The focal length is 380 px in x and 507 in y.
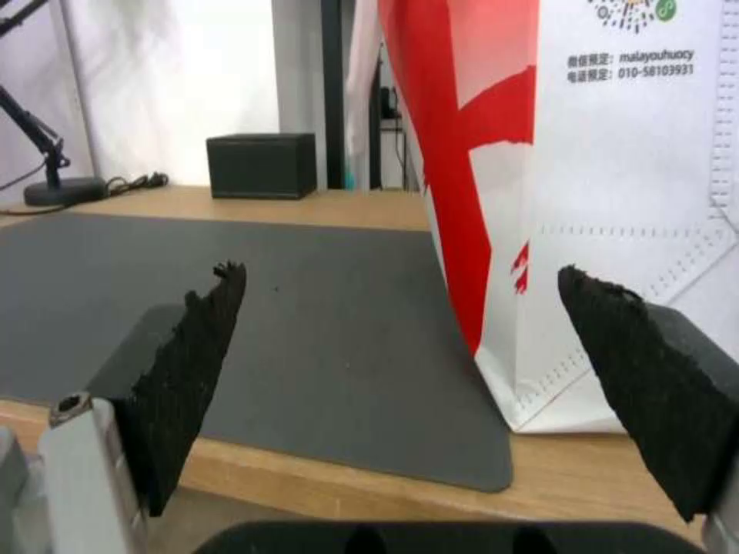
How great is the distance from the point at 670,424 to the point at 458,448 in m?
0.150

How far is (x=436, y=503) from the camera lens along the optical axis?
19.8 centimetres

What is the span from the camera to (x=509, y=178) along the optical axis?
0.676 ft

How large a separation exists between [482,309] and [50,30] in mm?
1165

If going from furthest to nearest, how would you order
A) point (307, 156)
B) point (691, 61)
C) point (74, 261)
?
point (307, 156) > point (74, 261) > point (691, 61)

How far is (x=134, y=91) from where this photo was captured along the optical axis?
0.929m

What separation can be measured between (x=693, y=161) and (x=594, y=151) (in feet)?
0.152

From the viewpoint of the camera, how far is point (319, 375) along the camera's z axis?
0.293 meters

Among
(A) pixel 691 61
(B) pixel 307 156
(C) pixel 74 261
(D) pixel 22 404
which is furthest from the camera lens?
(B) pixel 307 156

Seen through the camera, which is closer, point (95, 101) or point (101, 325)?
point (101, 325)

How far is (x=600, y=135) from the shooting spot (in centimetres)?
19.3

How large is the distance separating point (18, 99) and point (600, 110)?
1.302 metres

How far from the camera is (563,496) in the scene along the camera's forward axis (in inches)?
7.80

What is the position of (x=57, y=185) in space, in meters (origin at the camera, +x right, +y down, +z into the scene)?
(-0.700, -0.153, 0.825)

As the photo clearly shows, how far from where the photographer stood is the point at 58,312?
16.34 inches

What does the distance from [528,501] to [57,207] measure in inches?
37.66

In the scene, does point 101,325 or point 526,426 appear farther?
point 101,325

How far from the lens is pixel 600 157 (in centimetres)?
19.5

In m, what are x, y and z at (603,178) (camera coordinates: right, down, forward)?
(0.123, -0.040, 0.197)

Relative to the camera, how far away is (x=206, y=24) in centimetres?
84.6

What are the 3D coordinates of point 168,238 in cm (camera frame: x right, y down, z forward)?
(-32.7, -4.7, 60.1)

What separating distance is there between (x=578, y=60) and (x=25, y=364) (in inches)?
18.16

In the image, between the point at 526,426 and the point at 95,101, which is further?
the point at 95,101
